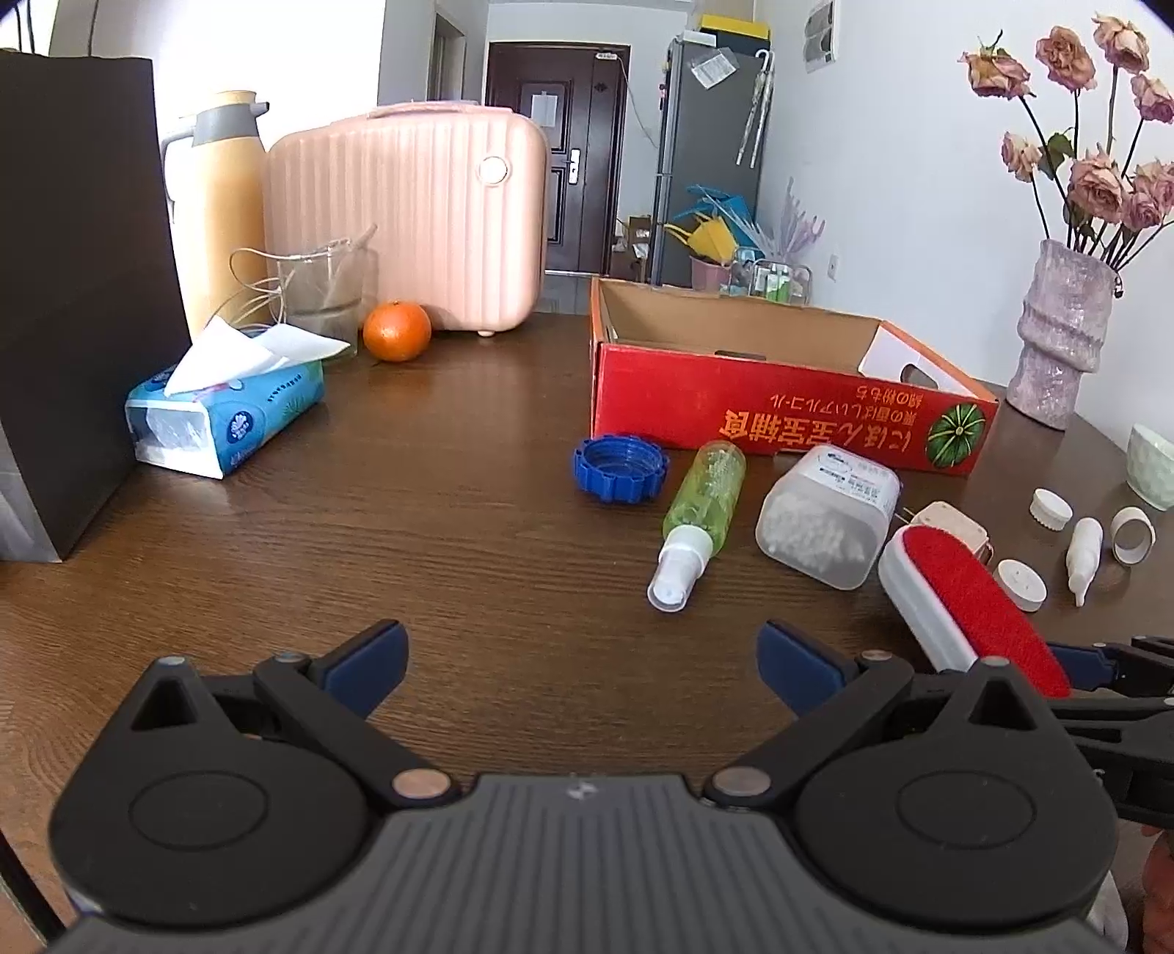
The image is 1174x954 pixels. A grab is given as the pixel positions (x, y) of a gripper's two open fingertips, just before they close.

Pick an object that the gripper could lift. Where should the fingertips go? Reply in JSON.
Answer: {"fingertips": [[642, 525], [745, 559]]}

